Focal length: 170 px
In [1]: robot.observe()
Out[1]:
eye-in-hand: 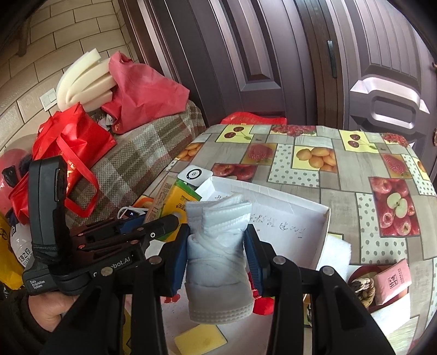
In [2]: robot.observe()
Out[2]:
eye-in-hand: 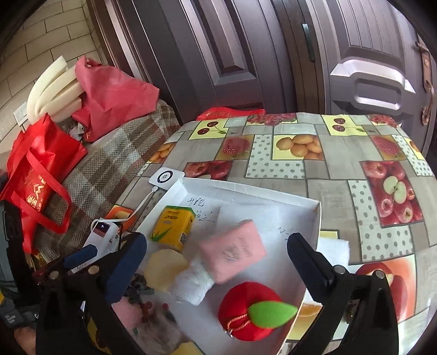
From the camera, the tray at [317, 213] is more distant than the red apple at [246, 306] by seven centimetres.
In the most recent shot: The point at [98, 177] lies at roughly forty-three centimetres from the camera.
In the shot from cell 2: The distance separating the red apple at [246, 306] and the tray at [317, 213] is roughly fifteen centimetres.
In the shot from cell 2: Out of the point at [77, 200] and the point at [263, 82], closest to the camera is the point at [77, 200].
